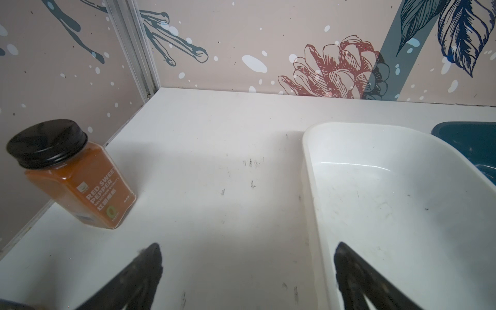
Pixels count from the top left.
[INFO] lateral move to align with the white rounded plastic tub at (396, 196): right by 190 mm
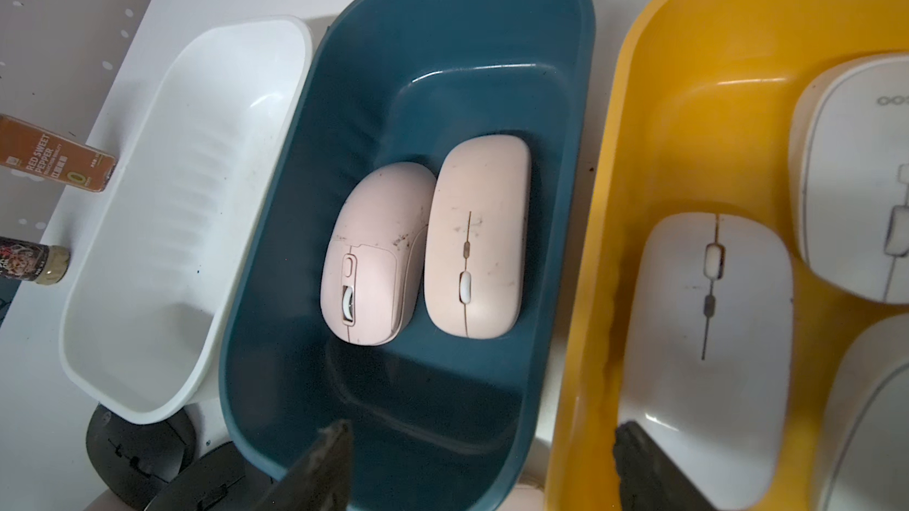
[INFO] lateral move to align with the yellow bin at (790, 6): right by 126 mm
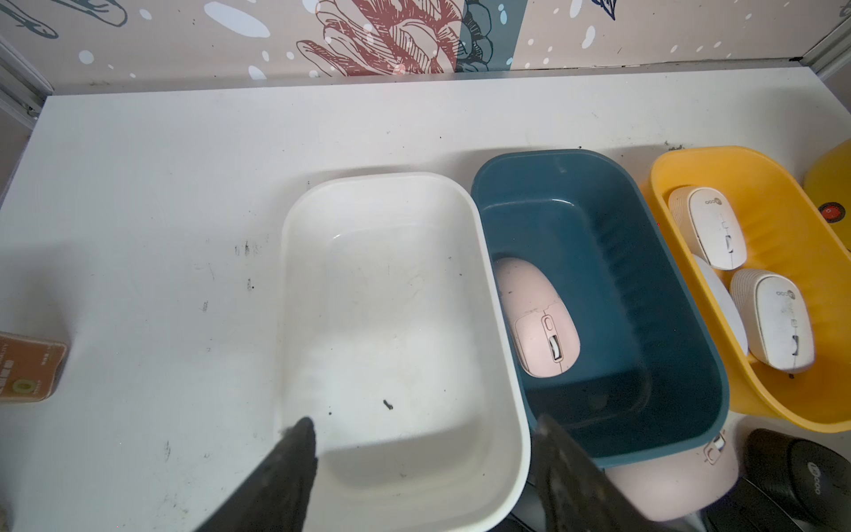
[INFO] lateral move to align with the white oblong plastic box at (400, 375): left by 20 mm
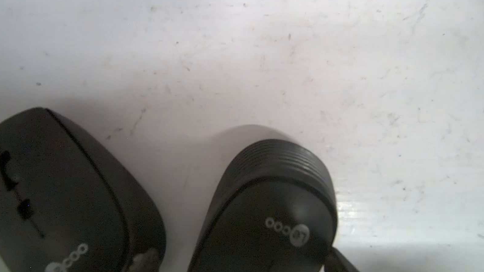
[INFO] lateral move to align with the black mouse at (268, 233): right by 12 mm
